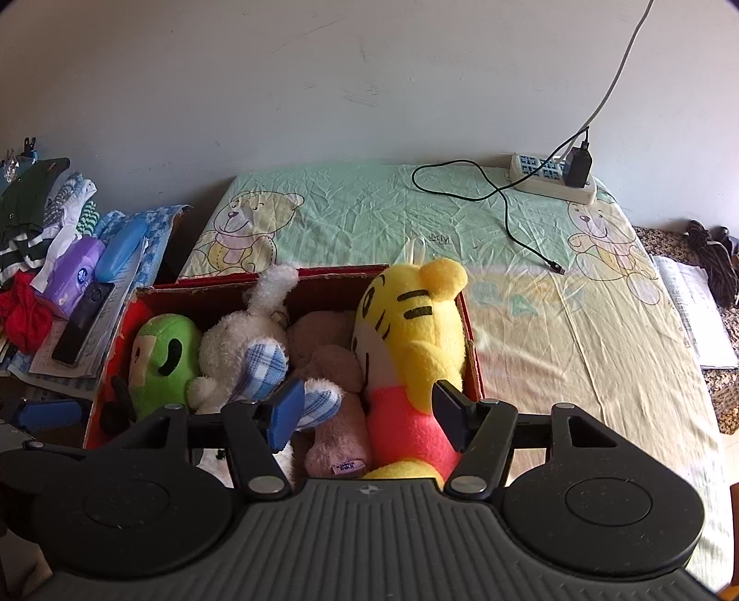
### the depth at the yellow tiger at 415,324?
20.1 cm.

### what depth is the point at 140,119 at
51.6 cm.

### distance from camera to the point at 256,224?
52.1 cm.

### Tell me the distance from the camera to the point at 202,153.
59.8 cm.

